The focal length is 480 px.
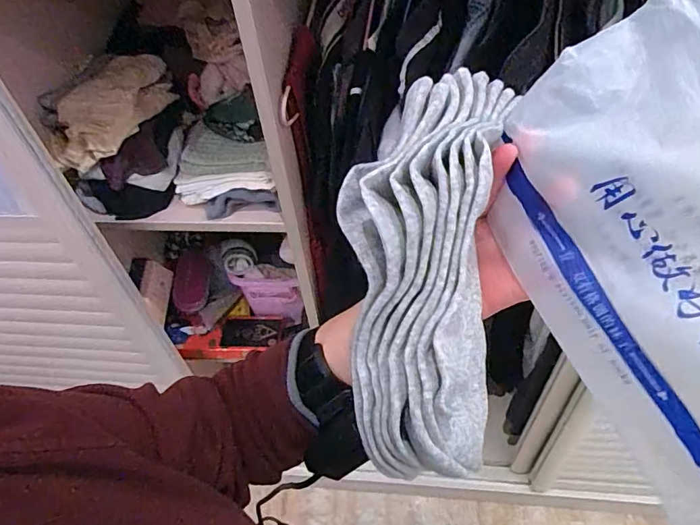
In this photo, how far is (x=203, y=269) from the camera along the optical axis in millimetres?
1103

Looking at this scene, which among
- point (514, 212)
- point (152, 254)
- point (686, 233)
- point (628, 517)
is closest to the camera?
point (686, 233)

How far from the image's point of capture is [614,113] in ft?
0.772

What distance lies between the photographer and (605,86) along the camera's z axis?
238 mm

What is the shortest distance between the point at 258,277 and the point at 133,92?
406 millimetres

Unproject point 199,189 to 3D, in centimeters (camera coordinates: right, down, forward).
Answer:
(-23.8, -11.5, 75.3)

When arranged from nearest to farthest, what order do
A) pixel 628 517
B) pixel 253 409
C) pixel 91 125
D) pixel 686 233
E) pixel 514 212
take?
pixel 686 233 → pixel 514 212 → pixel 253 409 → pixel 91 125 → pixel 628 517

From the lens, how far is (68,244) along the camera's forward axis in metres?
0.692

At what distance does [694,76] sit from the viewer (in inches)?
8.54

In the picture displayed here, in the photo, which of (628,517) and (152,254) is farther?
(628,517)

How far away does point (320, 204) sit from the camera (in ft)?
2.523

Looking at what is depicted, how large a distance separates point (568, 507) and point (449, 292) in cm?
131.5

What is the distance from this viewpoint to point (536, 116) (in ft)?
0.813

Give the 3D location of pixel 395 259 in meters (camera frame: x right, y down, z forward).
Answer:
(0.022, -0.001, 0.228)

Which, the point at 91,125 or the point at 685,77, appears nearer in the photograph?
the point at 685,77

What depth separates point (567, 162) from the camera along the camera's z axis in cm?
23.9

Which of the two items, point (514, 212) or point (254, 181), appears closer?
point (514, 212)

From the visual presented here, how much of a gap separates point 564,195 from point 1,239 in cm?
77.4

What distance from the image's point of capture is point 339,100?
0.661m

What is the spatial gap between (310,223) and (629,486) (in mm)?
980

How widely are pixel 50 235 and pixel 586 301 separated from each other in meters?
0.705

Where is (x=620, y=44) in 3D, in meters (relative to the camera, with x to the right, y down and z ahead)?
(0.135, -0.109, 0.236)

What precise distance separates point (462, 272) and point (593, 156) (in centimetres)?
8.6
